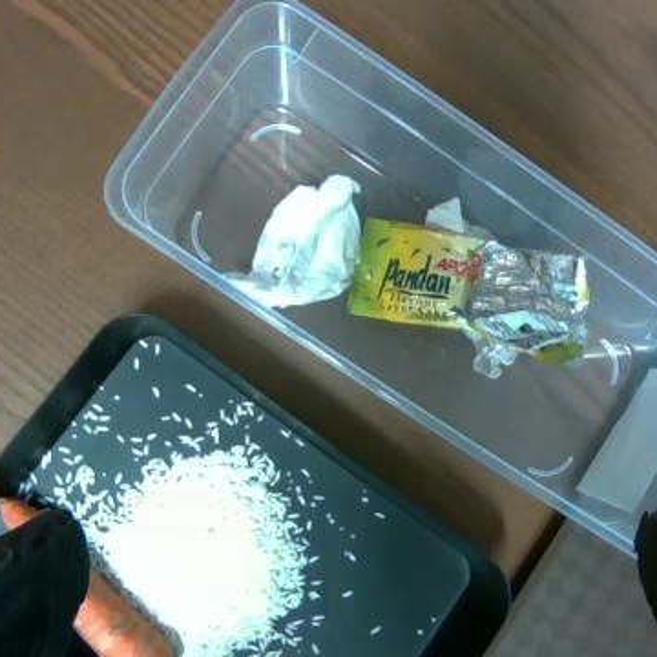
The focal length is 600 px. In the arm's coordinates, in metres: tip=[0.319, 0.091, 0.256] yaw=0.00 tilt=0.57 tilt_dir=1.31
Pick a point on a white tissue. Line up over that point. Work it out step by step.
White tissue: pixel (307, 247)
Going straight down, the gripper lands at: (281, 424)
Gap right in the image: about 0.010 m
Gap up in the image: about 0.099 m
Image right, in the arm's axes = (cos(yaw), sin(yaw)) = (cos(0.00), sin(0.00)) = (1.000, 0.000)
Image up, in the arm's axes = (-sin(yaw), cos(yaw)) = (0.000, 1.000)
Move = gap right * image right + gap up * image up = 0.010 * (1.000, 0.000) + 0.099 * (0.000, 1.000) = (0.010, 0.099) m
New position = tip + move = (0.319, 0.091) + (0.010, 0.099) = (0.329, 0.190) m
Distance to move = sqrt(0.010^2 + 0.099^2) = 0.100 m
Already lined up (within 0.02 m)? 0.100 >= 0.02, so no
